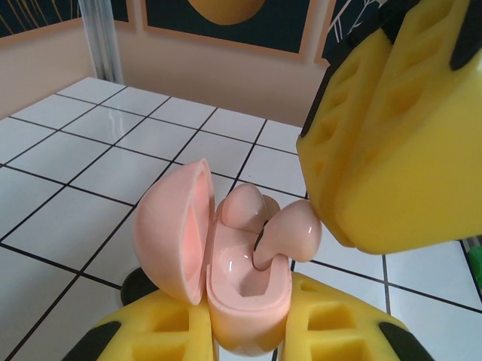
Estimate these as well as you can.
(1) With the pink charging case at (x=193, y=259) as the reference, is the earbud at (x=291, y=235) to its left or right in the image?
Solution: Right
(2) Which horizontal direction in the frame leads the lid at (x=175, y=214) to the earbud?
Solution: Right
